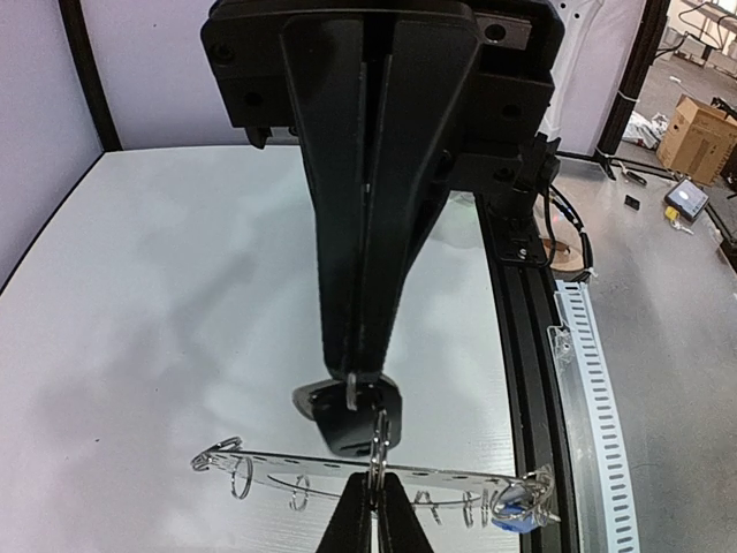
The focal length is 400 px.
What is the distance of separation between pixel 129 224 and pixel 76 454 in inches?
13.59

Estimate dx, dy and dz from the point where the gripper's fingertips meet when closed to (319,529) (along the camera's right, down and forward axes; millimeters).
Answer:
(-37, 155, 192)

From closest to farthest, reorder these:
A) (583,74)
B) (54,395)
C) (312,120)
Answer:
1. (312,120)
2. (54,395)
3. (583,74)

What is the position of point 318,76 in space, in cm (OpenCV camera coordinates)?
(-0.9, -4.3, 7.6)

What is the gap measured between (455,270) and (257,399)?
0.895 feet

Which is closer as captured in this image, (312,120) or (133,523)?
(312,120)

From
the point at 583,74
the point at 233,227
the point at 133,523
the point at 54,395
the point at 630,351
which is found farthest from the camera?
the point at 583,74

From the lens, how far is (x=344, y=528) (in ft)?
0.217

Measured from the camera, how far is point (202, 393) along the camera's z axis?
1.183 feet

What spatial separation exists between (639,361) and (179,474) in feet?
1.678

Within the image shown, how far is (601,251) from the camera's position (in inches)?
19.73

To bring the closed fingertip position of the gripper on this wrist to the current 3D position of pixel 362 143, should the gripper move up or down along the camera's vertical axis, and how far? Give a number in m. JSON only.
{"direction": "up", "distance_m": 0.081}

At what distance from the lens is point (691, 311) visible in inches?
16.88

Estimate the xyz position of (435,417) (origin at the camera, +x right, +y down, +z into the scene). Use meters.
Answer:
(0.071, 0.131, 0.353)

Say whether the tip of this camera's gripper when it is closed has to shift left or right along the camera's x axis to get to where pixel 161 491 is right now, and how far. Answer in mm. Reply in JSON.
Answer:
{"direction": "left", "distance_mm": 184}

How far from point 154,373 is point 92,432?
96 millimetres

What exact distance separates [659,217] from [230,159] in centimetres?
76.2

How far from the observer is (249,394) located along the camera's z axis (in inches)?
14.33

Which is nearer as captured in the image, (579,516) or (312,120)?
(312,120)

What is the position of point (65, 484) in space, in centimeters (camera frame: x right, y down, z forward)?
(-29.5, 20.6, 28.0)

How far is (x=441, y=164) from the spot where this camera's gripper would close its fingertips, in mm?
93

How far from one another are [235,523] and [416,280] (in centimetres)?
32.3

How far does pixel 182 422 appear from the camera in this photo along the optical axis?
339mm

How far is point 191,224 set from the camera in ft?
1.706

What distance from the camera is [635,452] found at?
31.4cm

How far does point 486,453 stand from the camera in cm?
32.9
